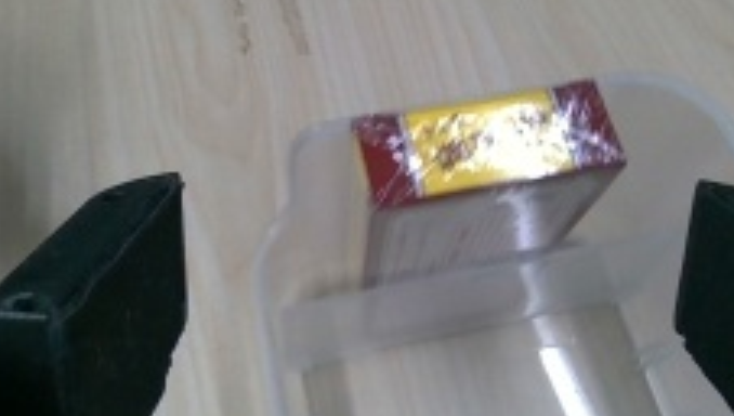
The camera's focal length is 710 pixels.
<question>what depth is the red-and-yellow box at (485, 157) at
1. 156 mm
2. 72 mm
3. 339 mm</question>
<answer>1.</answer>
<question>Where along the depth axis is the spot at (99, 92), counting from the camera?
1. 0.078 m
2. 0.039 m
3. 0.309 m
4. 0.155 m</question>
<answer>3.</answer>
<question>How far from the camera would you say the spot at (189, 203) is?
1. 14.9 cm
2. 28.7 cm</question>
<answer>2.</answer>
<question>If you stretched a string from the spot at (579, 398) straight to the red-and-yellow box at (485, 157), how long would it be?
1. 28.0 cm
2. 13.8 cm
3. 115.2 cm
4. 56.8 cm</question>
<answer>2.</answer>
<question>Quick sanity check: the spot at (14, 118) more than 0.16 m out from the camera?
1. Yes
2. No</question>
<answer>1.</answer>
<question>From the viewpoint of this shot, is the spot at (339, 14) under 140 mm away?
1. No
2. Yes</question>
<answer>1.</answer>
